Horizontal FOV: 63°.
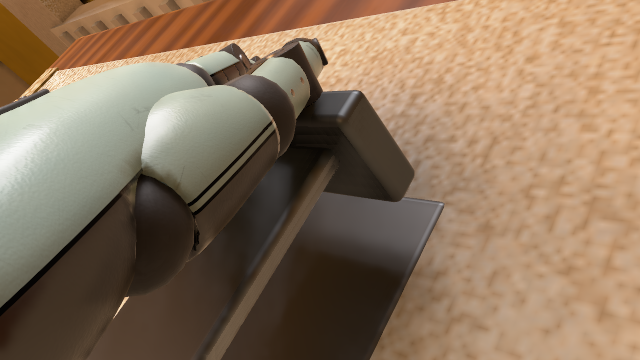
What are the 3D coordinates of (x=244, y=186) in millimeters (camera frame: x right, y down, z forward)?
(-15, 1, 106)

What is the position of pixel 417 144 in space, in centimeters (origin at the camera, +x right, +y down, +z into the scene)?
(4.0, -1.5, 21.4)

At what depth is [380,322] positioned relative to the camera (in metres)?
0.17

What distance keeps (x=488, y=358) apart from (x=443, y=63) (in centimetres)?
14.1

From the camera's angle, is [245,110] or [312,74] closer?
[245,110]

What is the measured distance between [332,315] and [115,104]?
113 millimetres

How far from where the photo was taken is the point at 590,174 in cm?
16.2

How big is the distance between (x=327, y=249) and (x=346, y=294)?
0.079ft

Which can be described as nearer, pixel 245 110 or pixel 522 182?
pixel 245 110

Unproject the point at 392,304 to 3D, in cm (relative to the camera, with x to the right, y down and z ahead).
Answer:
(2.4, 4.1, 17.0)

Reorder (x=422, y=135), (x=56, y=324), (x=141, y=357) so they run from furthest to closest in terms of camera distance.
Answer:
(x=422, y=135) > (x=141, y=357) > (x=56, y=324)

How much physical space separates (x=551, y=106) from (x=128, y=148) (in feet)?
0.51

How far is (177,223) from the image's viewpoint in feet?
0.29

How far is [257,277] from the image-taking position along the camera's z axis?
0.463ft

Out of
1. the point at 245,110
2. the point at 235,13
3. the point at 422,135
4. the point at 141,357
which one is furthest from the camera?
the point at 235,13

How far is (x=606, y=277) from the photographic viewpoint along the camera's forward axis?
140 millimetres

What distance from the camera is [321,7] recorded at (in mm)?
387

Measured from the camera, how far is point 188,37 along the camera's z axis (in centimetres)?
51.6

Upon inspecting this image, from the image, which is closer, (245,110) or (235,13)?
(245,110)

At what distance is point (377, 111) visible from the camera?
0.24m

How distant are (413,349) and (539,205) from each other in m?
0.06

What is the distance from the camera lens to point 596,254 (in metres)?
0.14
